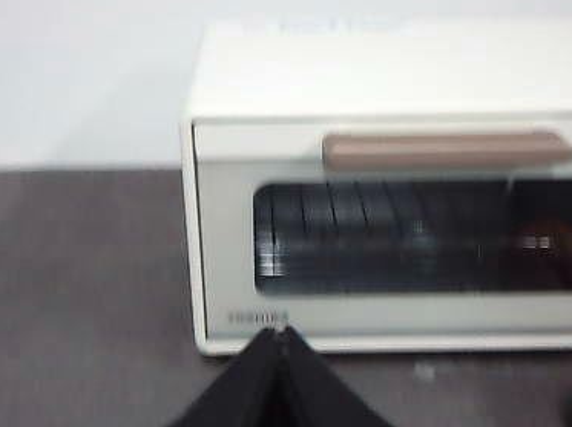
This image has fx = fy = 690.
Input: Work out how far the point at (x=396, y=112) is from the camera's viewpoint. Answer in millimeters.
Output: 386 mm
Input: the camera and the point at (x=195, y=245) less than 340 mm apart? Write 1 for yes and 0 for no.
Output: 0
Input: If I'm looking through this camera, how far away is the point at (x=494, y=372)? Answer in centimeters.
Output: 50.1 cm
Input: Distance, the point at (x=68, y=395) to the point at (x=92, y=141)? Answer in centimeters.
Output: 37.6 cm
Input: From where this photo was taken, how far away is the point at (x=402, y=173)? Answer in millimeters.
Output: 415 mm
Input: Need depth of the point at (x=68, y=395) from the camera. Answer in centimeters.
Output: 47.5 cm
